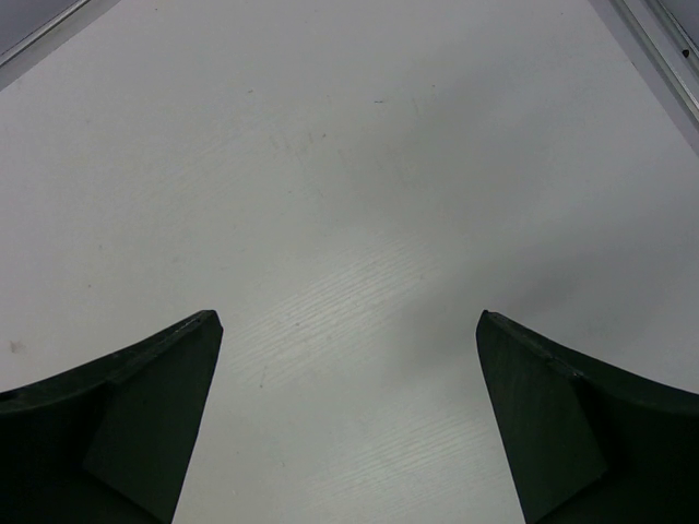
1. The spot at pixel (303,150) vs the spot at pixel (25,50), which is nearer the lens?
The spot at pixel (303,150)
2. I'd like the distance from the camera to the spot at pixel (128,147). Round it.
42 cm
3. Depth estimate for the spot at pixel (299,326), please. Round it.
37 cm
4. How much distance separates the camera from the spot at pixel (505,379)? Round it.
12 cm
